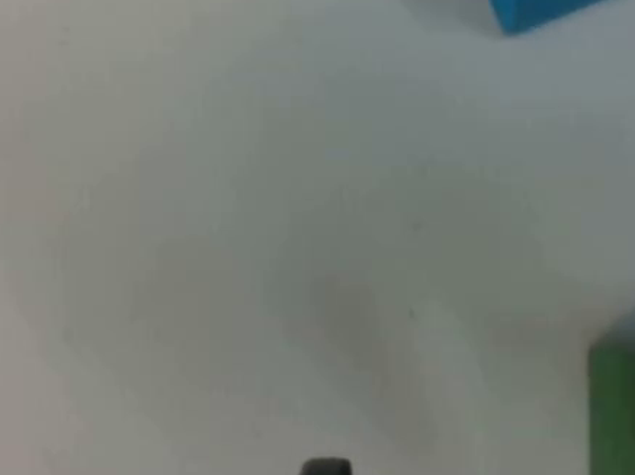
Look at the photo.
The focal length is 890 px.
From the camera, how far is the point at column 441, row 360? 16.9 centimeters
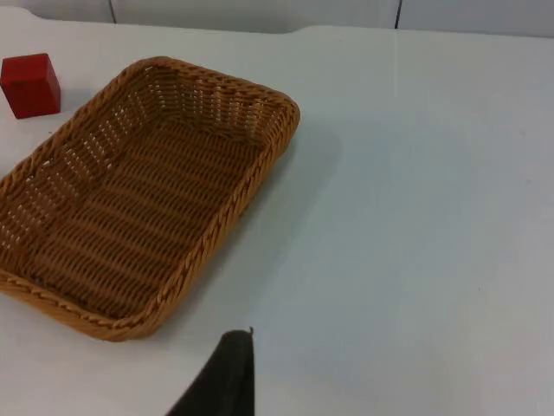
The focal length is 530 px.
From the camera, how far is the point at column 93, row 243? 47.7 centimeters
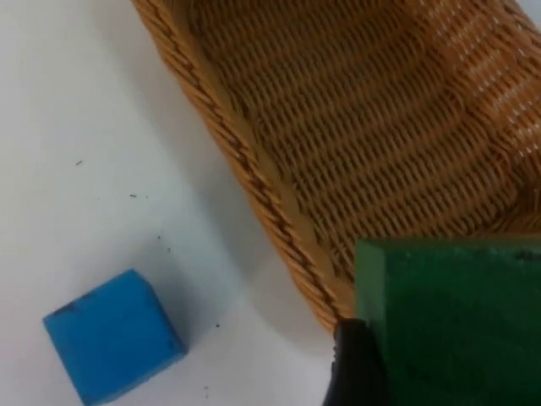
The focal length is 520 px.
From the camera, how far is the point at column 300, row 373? 30.3 centimeters
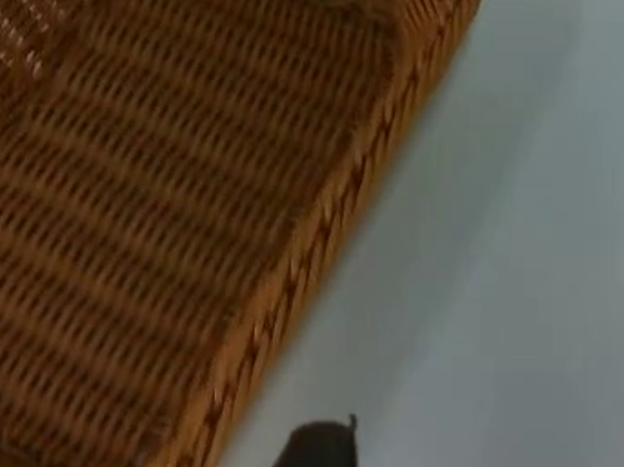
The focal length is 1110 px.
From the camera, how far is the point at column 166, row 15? 50.4 centimeters
